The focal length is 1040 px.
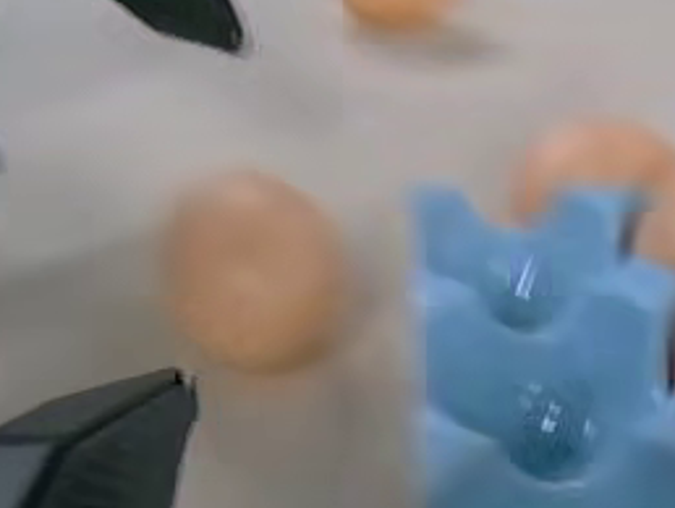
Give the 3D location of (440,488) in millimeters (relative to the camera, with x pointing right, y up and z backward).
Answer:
(17, -39, -168)

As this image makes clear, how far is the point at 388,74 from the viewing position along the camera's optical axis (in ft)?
1.33

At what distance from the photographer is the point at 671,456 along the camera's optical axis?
171 millimetres

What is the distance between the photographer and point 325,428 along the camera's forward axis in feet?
0.78

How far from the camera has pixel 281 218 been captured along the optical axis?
0.25 meters

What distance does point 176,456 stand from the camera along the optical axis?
3.95 inches

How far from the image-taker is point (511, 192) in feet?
1.07

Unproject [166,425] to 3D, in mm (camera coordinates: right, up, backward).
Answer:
(-15, -16, -97)

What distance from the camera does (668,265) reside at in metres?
0.24

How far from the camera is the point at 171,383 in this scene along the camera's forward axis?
0.10 meters

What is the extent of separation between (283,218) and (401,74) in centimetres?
16.8

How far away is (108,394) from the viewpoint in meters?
0.09

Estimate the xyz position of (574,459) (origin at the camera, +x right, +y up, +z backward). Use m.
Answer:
(0.044, -0.039, -0.189)
